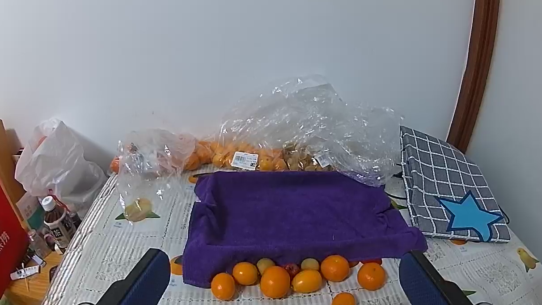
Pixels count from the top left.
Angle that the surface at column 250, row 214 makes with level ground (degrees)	1
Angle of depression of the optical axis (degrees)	26
